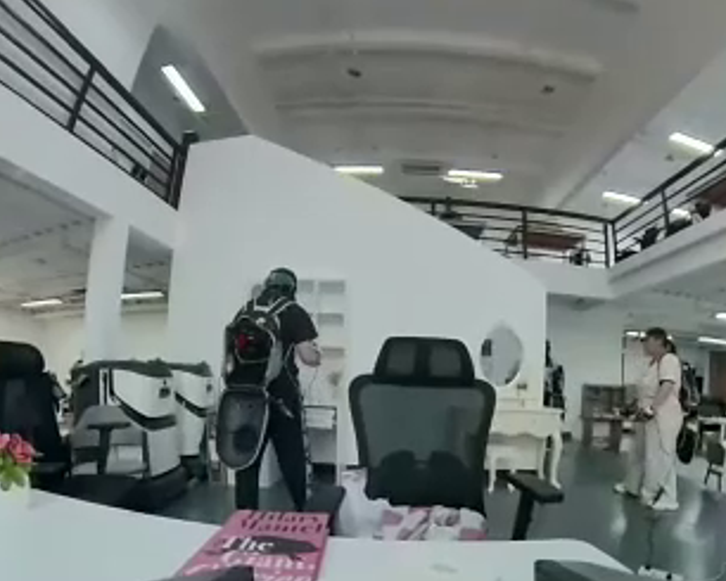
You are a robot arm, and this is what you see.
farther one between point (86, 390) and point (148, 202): point (148, 202)
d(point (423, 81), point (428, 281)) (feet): 15
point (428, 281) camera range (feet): 12
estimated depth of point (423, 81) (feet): 21
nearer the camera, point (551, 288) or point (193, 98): point (551, 288)
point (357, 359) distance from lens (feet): 11
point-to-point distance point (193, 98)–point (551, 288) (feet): 21
